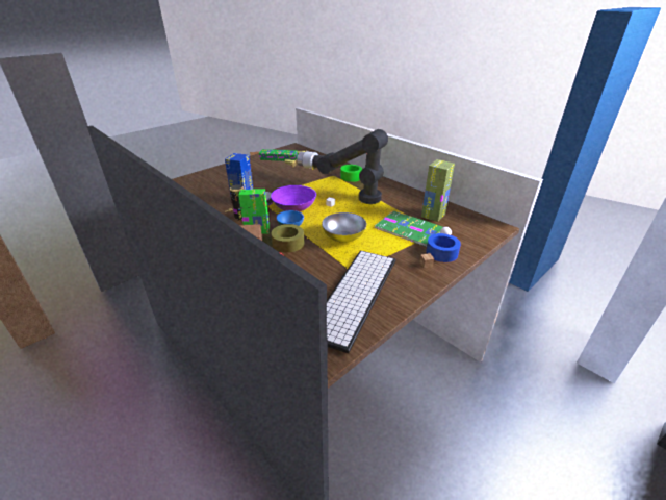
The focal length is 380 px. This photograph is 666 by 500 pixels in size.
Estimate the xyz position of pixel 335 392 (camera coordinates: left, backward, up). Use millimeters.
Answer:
(-12, -1808, -668)

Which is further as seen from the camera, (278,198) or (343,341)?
(278,198)

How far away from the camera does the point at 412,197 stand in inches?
67.45

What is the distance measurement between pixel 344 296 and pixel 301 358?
11.30 inches

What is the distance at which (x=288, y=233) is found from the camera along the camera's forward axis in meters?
1.423

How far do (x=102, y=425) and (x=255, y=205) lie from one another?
1.202 m

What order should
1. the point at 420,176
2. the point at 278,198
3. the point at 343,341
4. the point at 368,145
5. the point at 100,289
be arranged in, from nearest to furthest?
the point at 343,341 < the point at 368,145 < the point at 278,198 < the point at 420,176 < the point at 100,289

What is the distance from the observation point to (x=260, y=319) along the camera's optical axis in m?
0.987

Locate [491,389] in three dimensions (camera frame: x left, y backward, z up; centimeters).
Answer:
(-75.2, -182.3, -65.9)

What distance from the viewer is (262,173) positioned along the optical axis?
1.932 metres

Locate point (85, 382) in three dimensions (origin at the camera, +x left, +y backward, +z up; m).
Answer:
(1.189, -1.849, -0.638)

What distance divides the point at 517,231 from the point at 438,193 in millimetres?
346

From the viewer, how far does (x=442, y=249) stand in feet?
4.222

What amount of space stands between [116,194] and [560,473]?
7.016 feet

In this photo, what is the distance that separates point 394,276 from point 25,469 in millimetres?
1637

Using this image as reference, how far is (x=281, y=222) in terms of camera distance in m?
1.439

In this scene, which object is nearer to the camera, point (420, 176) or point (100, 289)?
point (420, 176)

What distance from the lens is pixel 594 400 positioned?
1.773 m

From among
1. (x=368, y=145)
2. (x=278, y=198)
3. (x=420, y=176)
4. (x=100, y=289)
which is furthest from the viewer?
(x=100, y=289)

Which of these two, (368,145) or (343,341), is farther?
(368,145)

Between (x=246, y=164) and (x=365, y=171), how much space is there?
1.618ft

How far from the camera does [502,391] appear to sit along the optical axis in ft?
5.950

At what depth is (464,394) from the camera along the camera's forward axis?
5.903 feet
